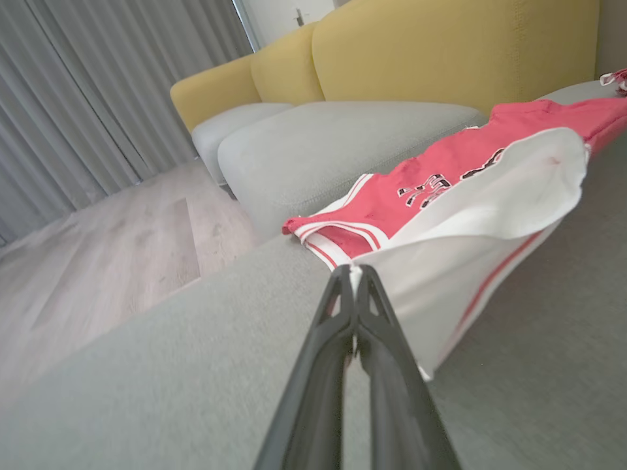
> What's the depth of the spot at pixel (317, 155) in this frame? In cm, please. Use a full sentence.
The camera's distance to the spot at pixel (317, 155) comes out to 72 cm.
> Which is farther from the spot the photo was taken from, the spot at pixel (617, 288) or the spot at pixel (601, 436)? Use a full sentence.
Of the pair the spot at pixel (617, 288) and the spot at pixel (601, 436), the one farther out is the spot at pixel (617, 288).
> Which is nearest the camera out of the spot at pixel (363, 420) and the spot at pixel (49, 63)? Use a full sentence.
Of the two, the spot at pixel (363, 420) and the spot at pixel (49, 63), the one nearest the camera is the spot at pixel (363, 420).
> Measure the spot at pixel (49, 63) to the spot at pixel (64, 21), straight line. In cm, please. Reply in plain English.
Straight-line distance, the spot at pixel (49, 63) to the spot at pixel (64, 21): 36 cm.
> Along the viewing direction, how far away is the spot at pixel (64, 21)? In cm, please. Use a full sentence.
The camera's distance to the spot at pixel (64, 21) comes out to 272 cm.
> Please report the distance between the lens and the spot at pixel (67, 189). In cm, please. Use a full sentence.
The spot at pixel (67, 189) lies at roughly 312 cm from the camera.
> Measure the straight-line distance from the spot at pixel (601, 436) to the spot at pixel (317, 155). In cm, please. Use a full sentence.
Between the spot at pixel (601, 436) and the spot at pixel (317, 155), the distance is 66 cm.
